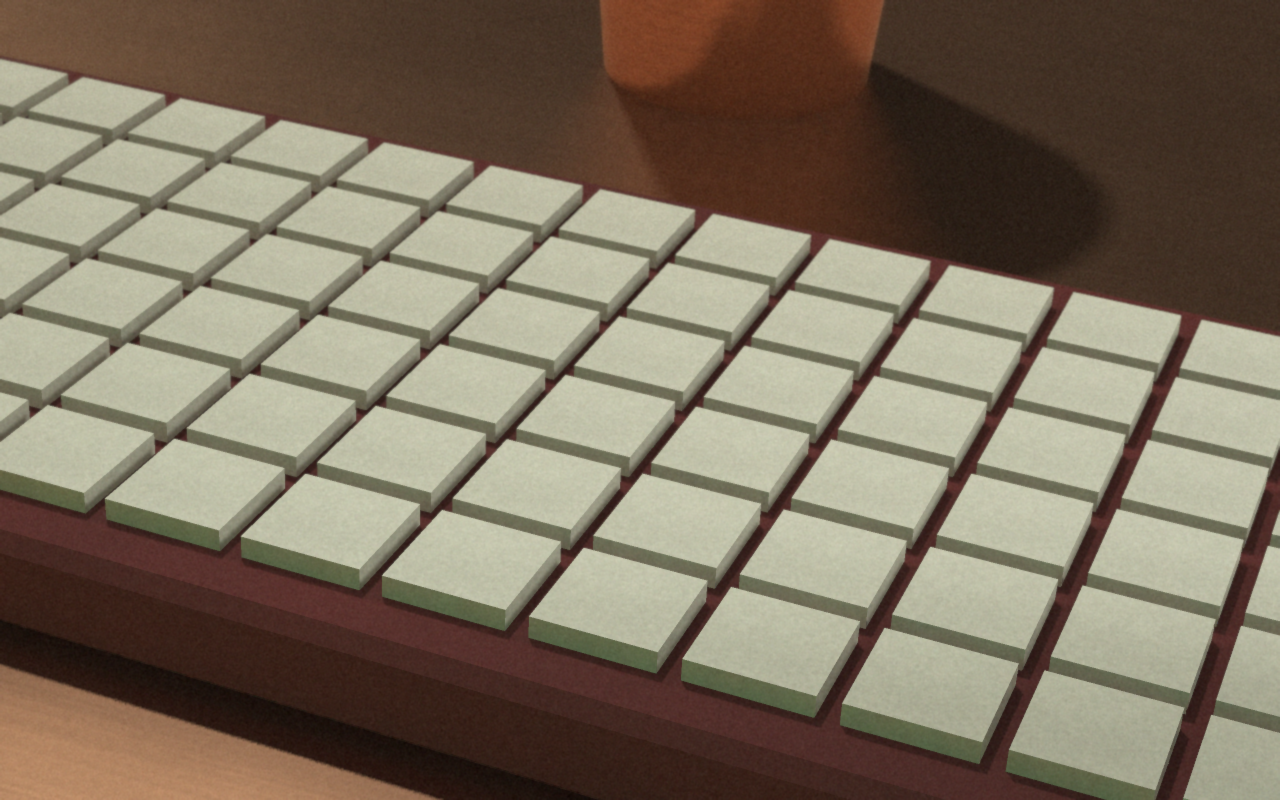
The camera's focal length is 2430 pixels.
[request] Compute the norm of the vector from the surface at (x=844, y=81) to the surface at (x=484, y=497).
(1) 18 cm (2) 32 cm
[reply] (1)
[request] Compute the norm of the vector from the surface at (x=451, y=240) to the surface at (x=1260, y=443).
(1) 56 cm (2) 20 cm (3) 34 cm (4) 12 cm
[reply] (4)
[request] Compute the norm of the vector from the surface at (x=314, y=86) to the surface at (x=366, y=179).
(1) 5 cm (2) 8 cm
[reply] (2)
[request] nearer the camera? the surface at (x=1260, y=443) or the surface at (x=667, y=212)
(1) the surface at (x=667, y=212) (2) the surface at (x=1260, y=443)
[reply] (2)
[request] So which is further, the surface at (x=844, y=81) or the surface at (x=451, y=240)?
(1) the surface at (x=844, y=81) (2) the surface at (x=451, y=240)
[reply] (1)
[request] Which is further into the scene, the surface at (x=484, y=497) or the surface at (x=366, y=179)?
(1) the surface at (x=484, y=497) (2) the surface at (x=366, y=179)
[reply] (2)
[request] Taking 20 cm as the threshold, is the surface at (x=314, y=86) beyond it from the camera?
(1) No (2) Yes
[reply] (2)
